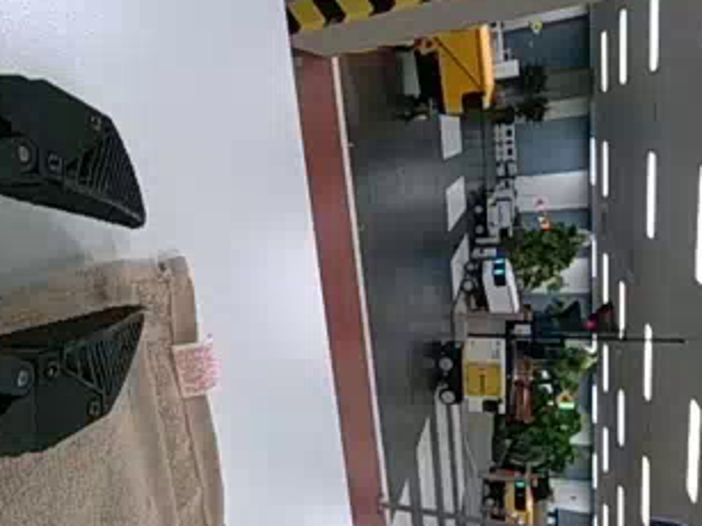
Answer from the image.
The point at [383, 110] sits 3.8m from the camera.
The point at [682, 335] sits 6.4m from the camera.
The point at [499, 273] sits 7.3m from the camera.
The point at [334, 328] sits 2.8m from the camera.
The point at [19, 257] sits 0.2m from the camera.
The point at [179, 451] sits 0.2m from the camera.
